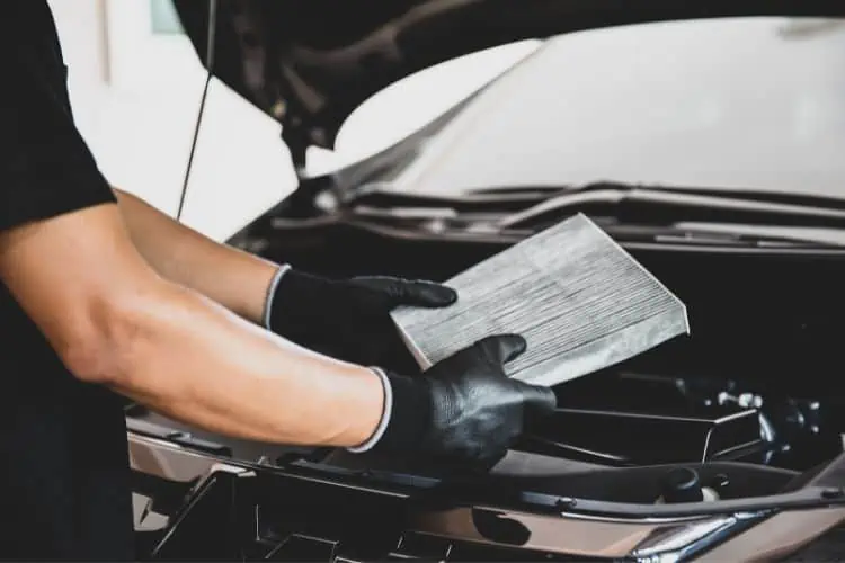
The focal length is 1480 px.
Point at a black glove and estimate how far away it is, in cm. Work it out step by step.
Pixel: (464, 407)
Edge pixels: (372, 447), (550, 389)
Apparent span = √((550 - 372)² + (447 - 389)²) = 187 px
Actual span ≈ 16.2 cm
Distance = focal length × actual span / apparent span = 1480 × 16.2 / 187 = 128.2 cm
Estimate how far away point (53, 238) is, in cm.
111.3
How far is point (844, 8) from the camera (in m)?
1.580
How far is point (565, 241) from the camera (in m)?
1.529
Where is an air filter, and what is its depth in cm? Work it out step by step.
Pixel: (553, 306)
Edge pixels: (396, 320), (679, 300)
Apparent span = √((679 - 396)² + (320 - 300)²) = 284 px
Actual span ≈ 27.4 cm
Distance = focal length × actual span / apparent span = 1480 × 27.4 / 284 = 142.8 cm
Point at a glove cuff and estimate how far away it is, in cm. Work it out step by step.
Pixel: (384, 414)
Edge pixels: (367, 450), (389, 378)
Apparent span = √((389 - 367)² + (450 - 378)²) = 75 px
Actual span ≈ 6.3 cm
Distance = focal length × actual span / apparent span = 1480 × 6.3 / 75 = 124.3 cm
